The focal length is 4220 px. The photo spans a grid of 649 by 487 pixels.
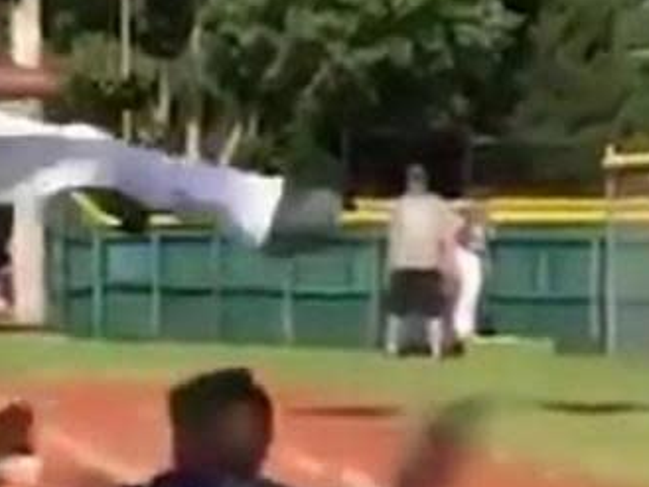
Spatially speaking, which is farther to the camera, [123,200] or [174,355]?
[174,355]

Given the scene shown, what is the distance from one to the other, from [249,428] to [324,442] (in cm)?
1119

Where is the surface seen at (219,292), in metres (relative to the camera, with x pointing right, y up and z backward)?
(-1.02, -0.48, -41.09)

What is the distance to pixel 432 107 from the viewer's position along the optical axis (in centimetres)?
7146

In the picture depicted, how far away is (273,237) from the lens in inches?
358

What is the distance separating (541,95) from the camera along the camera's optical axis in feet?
254

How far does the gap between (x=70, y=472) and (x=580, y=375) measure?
729 inches

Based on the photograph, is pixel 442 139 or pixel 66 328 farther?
pixel 442 139

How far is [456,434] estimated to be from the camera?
9.99 meters

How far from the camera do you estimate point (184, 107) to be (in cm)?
4319

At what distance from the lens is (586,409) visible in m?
23.0

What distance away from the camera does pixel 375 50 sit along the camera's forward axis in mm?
66864

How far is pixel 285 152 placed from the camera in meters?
50.3

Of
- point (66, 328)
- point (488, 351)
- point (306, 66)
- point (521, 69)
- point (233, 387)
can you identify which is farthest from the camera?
point (521, 69)

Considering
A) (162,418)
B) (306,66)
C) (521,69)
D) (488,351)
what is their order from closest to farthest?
(162,418)
(488,351)
(306,66)
(521,69)

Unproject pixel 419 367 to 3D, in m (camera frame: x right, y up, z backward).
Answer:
(0.67, -0.88, -29.90)

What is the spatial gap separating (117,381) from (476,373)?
2544mm

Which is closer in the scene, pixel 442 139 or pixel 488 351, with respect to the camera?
pixel 488 351

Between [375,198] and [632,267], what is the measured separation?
9.58 m

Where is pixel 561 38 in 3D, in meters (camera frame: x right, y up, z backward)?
(4.40, 3.82, -78.42)

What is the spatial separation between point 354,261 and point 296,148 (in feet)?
41.4

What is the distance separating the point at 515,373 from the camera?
93.2ft

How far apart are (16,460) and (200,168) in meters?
0.86
